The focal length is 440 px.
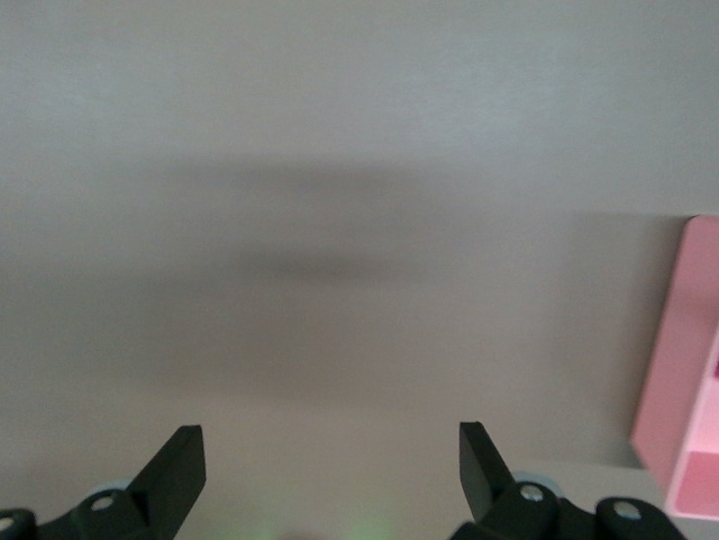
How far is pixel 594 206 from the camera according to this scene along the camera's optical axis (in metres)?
0.480

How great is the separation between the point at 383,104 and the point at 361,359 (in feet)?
1.016

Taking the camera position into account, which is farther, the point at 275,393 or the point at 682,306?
the point at 275,393

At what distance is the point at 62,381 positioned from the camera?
0.618 meters

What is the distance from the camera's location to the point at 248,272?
542 millimetres

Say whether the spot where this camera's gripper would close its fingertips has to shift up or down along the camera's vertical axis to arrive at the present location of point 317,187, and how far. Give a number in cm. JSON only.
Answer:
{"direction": "up", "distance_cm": 15.7}

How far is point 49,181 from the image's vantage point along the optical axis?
1.744 feet

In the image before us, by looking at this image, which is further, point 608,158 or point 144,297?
point 144,297

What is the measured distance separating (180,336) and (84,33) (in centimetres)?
37.2

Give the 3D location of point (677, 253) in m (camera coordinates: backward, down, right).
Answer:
(-0.486, -0.020, 0.356)

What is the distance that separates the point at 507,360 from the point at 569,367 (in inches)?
3.00

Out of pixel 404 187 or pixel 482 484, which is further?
pixel 404 187

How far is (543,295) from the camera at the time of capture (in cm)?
51.5

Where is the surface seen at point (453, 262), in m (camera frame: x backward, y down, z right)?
(-0.514, -0.011, 0.108)

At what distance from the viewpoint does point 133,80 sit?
19.25 inches

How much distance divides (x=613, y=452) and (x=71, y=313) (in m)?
0.747

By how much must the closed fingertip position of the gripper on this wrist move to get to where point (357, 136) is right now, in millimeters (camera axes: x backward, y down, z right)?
(-319, -210, 6)

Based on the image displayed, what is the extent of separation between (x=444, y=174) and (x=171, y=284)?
0.366 m

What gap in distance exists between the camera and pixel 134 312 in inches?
22.61

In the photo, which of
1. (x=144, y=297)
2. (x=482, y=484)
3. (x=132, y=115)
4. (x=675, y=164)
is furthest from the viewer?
(x=144, y=297)

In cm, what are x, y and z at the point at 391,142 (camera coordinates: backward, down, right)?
(-48.1, -14.3, 3.2)

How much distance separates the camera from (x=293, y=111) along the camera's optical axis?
18.98 inches

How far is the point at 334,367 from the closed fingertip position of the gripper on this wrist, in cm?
41.2

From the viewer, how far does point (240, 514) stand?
2.166 feet

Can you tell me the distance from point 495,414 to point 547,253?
0.221 meters

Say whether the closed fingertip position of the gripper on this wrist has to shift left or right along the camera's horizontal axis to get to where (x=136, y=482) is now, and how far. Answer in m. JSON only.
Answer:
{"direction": "left", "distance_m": 0.050}

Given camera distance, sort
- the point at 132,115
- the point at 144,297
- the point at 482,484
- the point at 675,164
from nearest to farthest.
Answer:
the point at 482,484, the point at 675,164, the point at 132,115, the point at 144,297
